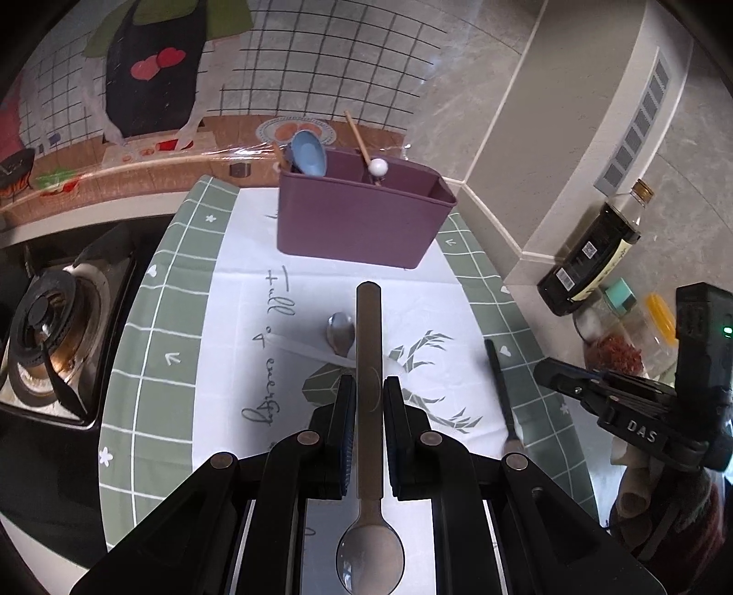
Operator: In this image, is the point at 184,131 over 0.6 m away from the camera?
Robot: Nope
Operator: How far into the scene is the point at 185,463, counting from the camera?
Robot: Maybe 0.151 m.
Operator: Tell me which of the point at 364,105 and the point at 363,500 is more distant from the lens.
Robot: The more distant is the point at 364,105.
